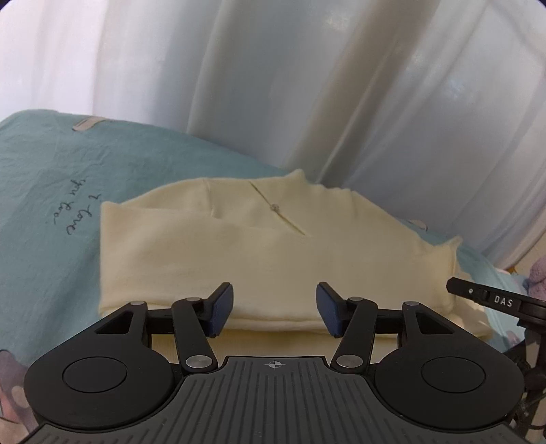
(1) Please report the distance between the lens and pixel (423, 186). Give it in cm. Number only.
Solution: 48.4
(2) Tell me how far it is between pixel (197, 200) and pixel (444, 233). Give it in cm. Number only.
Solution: 61.4
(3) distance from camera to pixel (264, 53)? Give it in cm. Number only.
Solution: 31.1
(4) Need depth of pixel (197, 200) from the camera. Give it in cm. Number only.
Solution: 26.0
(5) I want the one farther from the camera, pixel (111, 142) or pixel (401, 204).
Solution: pixel (401, 204)
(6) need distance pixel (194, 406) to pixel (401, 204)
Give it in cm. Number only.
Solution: 56.6
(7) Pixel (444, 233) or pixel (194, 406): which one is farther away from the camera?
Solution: pixel (444, 233)
